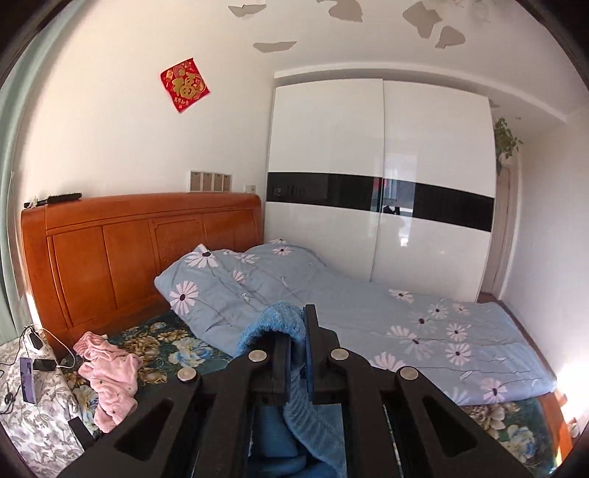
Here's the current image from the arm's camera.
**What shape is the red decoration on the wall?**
A square, hung roughly as a diamond.

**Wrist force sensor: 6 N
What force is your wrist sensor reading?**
6 N

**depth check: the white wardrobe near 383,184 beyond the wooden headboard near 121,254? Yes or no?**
Yes.

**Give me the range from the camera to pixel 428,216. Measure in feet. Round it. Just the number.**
5

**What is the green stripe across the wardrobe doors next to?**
The stripe is black, between white panels.

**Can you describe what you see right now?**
I see a bedroom with a wooden bed, flowered bedding, a tall wardrobe, and my dark gripper in front of some blue fabric.

